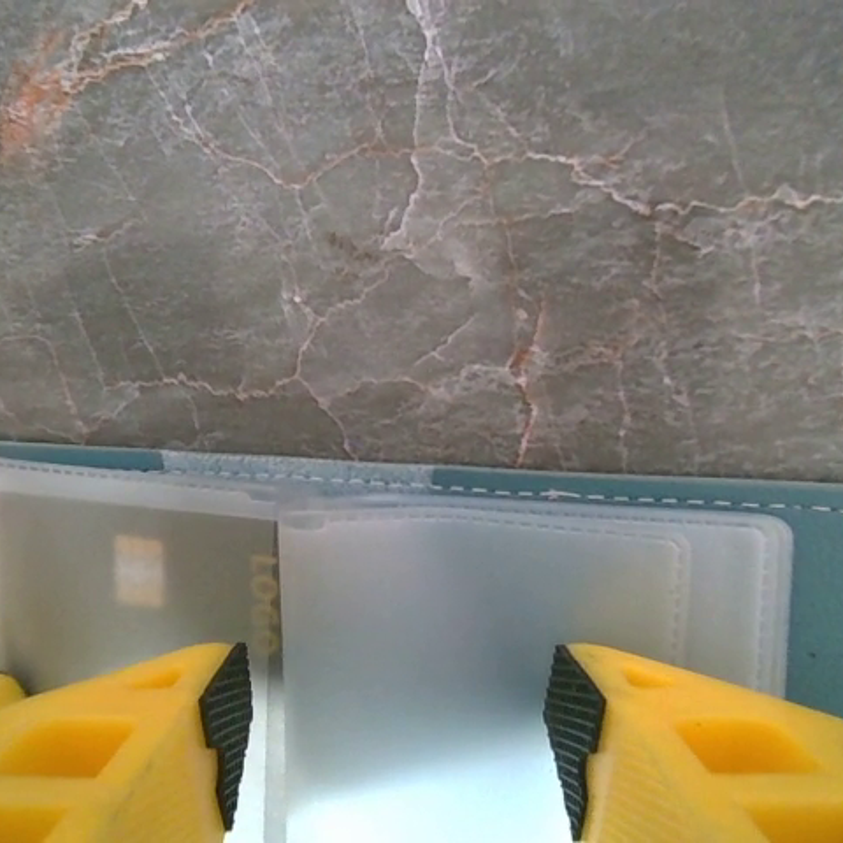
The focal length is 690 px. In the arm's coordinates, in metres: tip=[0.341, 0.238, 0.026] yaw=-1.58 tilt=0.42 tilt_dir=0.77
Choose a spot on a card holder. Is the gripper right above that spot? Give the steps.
Card holder: pixel (842, 580)
Where the gripper would land: (412, 655)
Gap right in the image: about 0.054 m
Gap up in the image: about 0.016 m
Image right, in the arm's axes = (cos(yaw), sin(yaw)) = (cos(-1.58), sin(-1.58)) = (-0.009, -1.000)
Image up, in the arm's axes = (-sin(yaw), cos(yaw)) = (1.000, -0.009)
Move = gap right * image right + gap up * image up = 0.054 * (-0.009, -1.000) + 0.016 * (1.000, -0.009) = (0.016, -0.054) m
New position = tip + move = (0.341, 0.238) + (0.016, -0.054) = (0.357, 0.184) m
Length of the move = sqrt(0.016^2 + (-0.054)^2) = 0.056 m
Lined up (within 0.02 m)? 0.056 >= 0.02, so no
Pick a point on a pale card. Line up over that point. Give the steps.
Pale card: pixel (95, 580)
Where the gripper would land: (412, 655)
Gap right in the image: about -0.055 m
Gap up in the image: about 0.004 m
Image right, in the arm's axes = (cos(yaw), sin(yaw)) = (cos(-1.58), sin(-1.58)) = (-0.009, -1.000)
Image up, in the arm's axes = (-sin(yaw), cos(yaw)) = (1.000, -0.009)
Move = gap right * image right + gap up * image up = -0.055 * (-0.009, -1.000) + 0.004 * (1.000, -0.009) = (0.004, 0.055) m
New position = tip + move = (0.341, 0.238) + (0.004, 0.055) = (0.345, 0.293) m
Length of the move = sqrt(0.004^2 + 0.055^2) = 0.055 m
Already lined up (within 0.02 m)? 0.055 >= 0.02, so no
